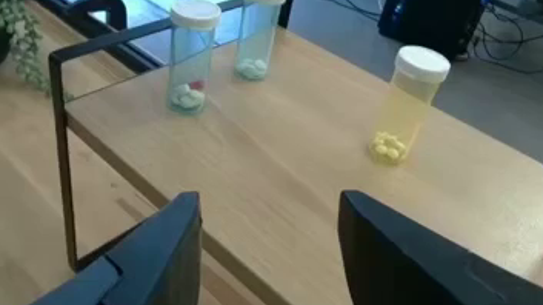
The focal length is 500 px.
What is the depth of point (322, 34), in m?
2.844
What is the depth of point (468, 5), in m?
2.595
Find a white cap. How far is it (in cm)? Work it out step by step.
Position in the image: (422, 63)
Opposite edges: (398, 52), (445, 75)
Size in the image = √((445 − 398)² + (75 − 52)²) = 52 px
Physical size ≈ 2.6 cm
Depth = focal length × physical size / size in the image = 500 × 2.6 / 52 = 25.0 cm
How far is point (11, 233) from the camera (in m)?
0.389
